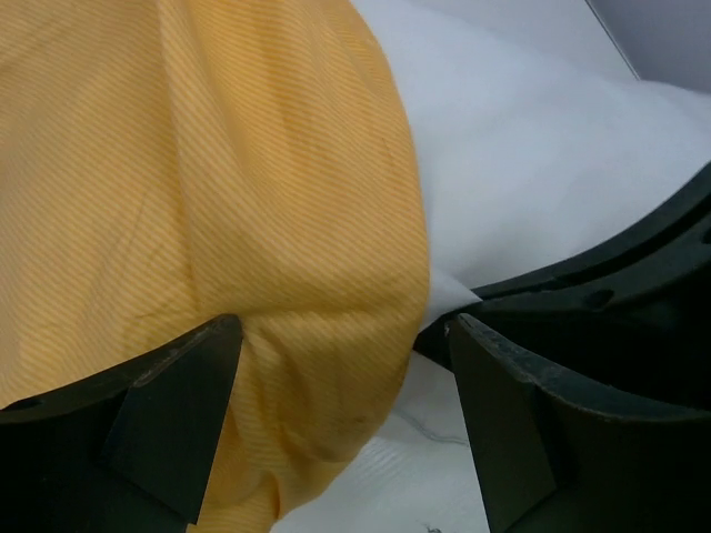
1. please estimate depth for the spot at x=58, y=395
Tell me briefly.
It's roughly 7.9 centimetres from the lens.
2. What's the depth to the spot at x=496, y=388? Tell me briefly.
Looks like 10.7 centimetres.
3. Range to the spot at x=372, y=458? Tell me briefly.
I'd say 33.7 centimetres.
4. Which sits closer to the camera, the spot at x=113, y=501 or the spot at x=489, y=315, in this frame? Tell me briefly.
It looks like the spot at x=113, y=501 is nearer.
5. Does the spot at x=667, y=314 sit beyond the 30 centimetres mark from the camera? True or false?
False
